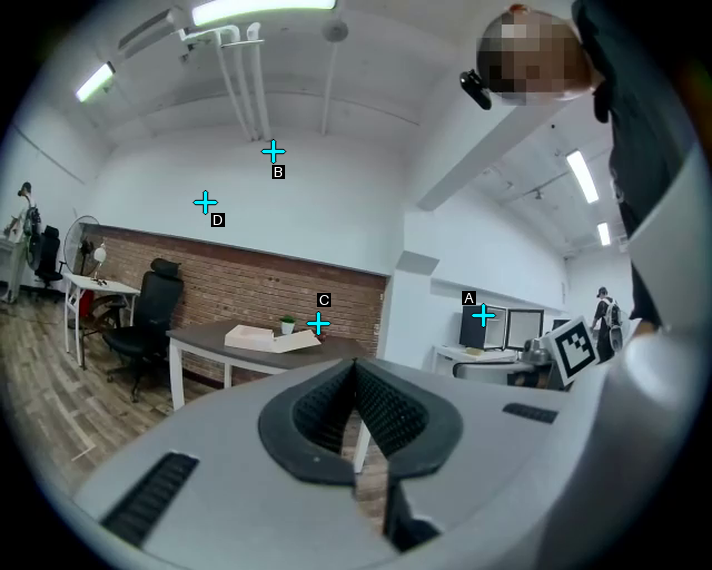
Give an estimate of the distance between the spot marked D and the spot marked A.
They're about 3.17 m apart.
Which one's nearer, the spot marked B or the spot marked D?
Going with the spot marked D.
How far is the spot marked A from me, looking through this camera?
I'd say 1.52 m.
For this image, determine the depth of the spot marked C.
1.55 m.
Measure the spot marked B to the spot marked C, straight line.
It comes to 1.98 m.
